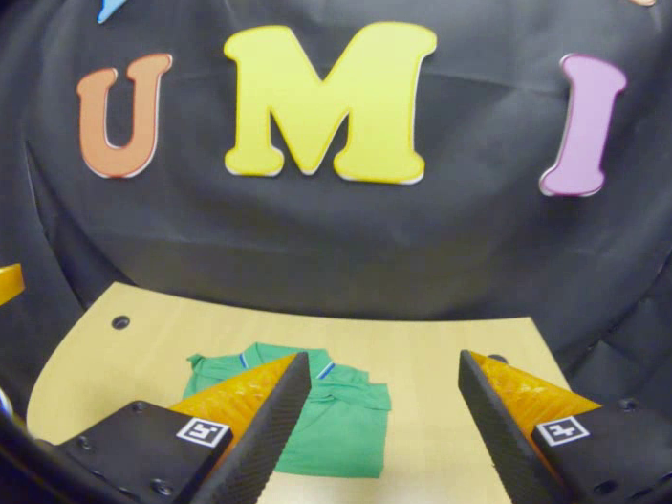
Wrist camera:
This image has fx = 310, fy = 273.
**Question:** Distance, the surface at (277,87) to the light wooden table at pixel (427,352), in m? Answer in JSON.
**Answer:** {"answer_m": 0.659}

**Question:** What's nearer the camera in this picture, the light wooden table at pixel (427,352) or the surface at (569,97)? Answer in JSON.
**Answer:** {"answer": "surface at (569,97)"}

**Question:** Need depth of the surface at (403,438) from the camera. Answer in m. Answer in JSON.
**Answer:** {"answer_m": 0.418}

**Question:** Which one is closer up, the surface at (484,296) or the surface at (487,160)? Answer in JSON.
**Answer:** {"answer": "surface at (487,160)"}

